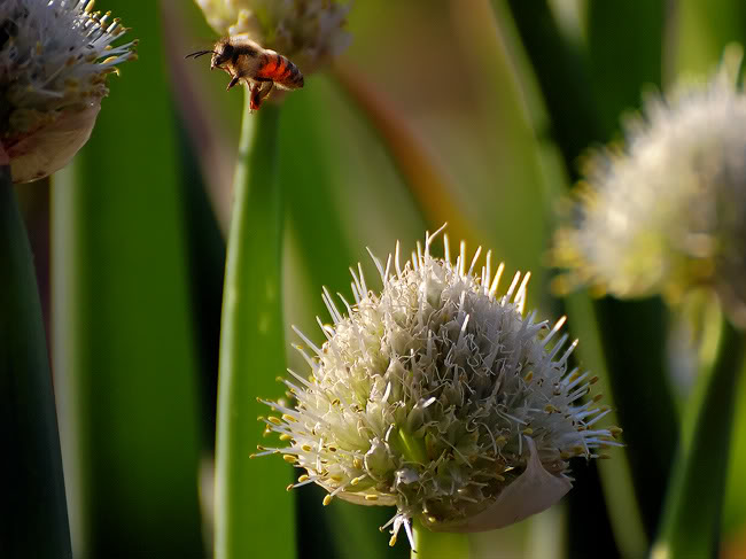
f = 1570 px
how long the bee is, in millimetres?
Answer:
approximately 15 mm
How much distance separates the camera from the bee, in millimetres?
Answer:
approximately 203 mm
